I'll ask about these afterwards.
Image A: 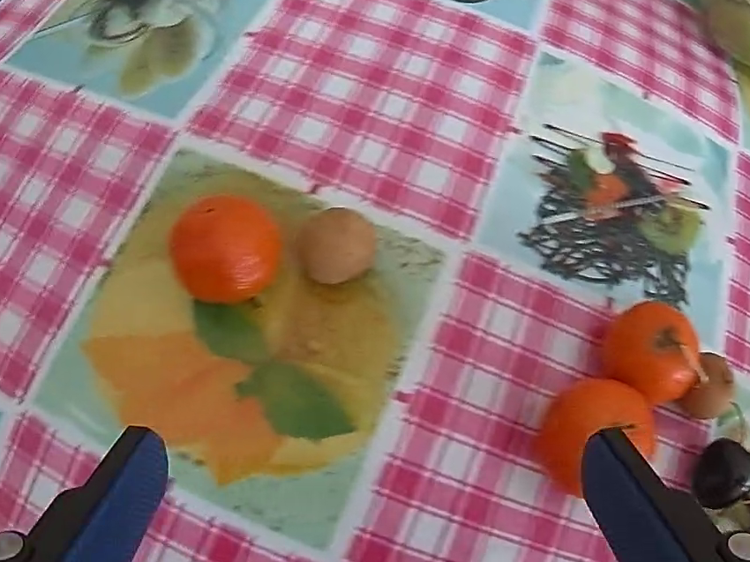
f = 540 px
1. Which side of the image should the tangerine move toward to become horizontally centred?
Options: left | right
right
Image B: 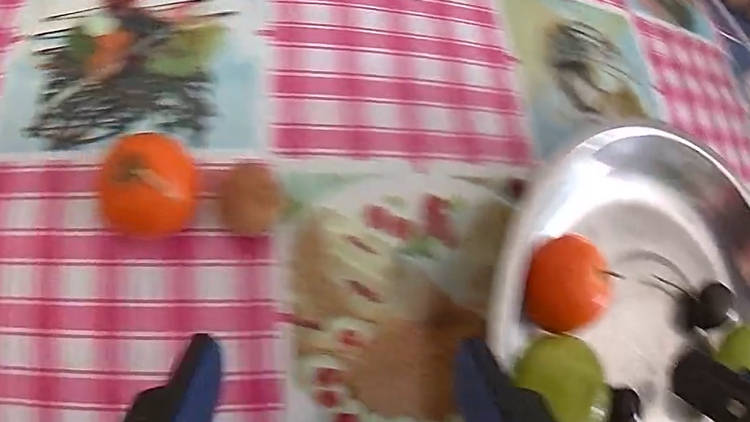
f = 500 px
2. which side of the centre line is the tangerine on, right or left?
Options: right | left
left
